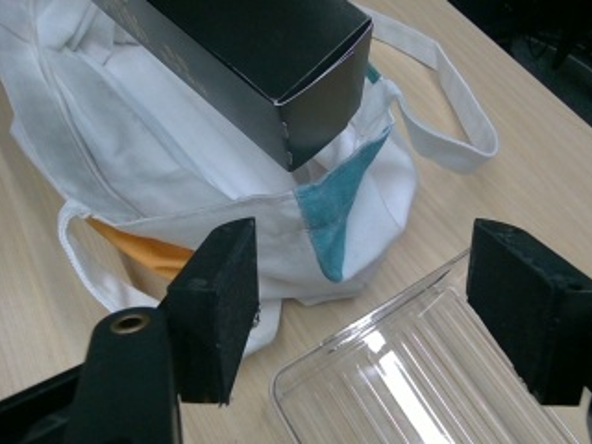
What depth would a depth sensor at the camera report for the surface at (448, 280) in m? Answer in a sentence.
=> The image puts the surface at (448, 280) at a depth of 0.283 metres.
Could you tell me how far apart the surface at (319, 269) and the surface at (443, 309) really are in m? Answer in a sentence.
=> The distance separating the surface at (319, 269) and the surface at (443, 309) is roughly 0.121 metres.
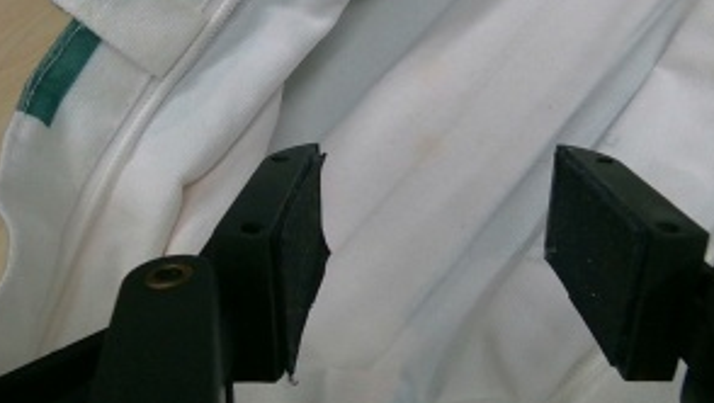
What depth would a depth sensor at the camera report for the surface at (98, 25) in m? Answer in a sentence.
=> The image puts the surface at (98, 25) at a depth of 0.155 metres.
Could you tell me how far apart the surface at (195, 108) and the surface at (275, 219) really are in m? Answer in a sentence.
=> The distance separating the surface at (195, 108) and the surface at (275, 219) is roughly 0.099 metres.
